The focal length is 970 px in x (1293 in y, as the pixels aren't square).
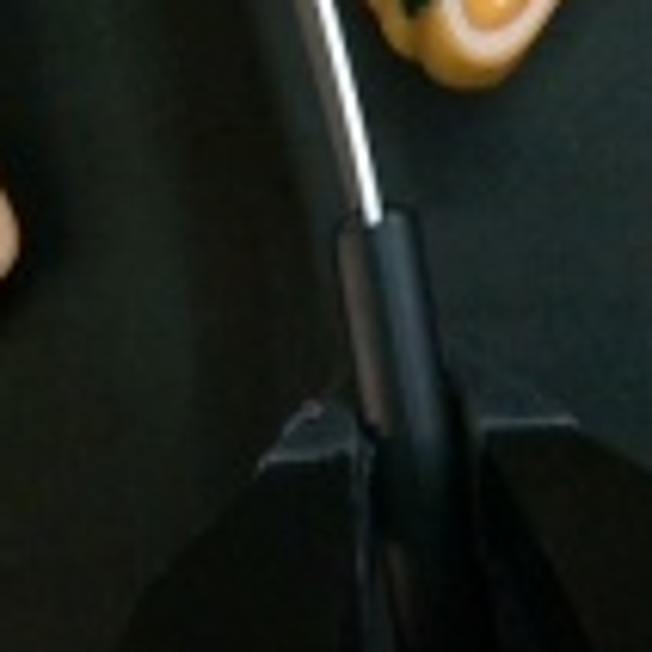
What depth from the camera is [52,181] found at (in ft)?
0.629

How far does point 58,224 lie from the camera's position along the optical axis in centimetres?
19.2

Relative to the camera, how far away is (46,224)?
0.630 ft

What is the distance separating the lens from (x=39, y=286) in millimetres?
192

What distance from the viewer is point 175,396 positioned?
0.631ft

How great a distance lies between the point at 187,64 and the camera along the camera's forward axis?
0.190 m

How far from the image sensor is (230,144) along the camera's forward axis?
0.190 m

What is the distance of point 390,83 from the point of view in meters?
0.186
